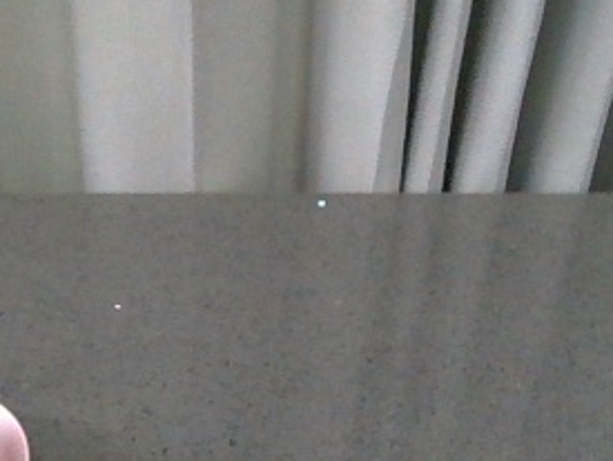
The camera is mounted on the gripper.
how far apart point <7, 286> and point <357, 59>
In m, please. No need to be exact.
~0.30 m
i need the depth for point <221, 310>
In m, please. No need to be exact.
~0.57 m
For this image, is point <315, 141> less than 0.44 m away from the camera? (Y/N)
N
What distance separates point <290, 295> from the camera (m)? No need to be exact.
~0.60 m
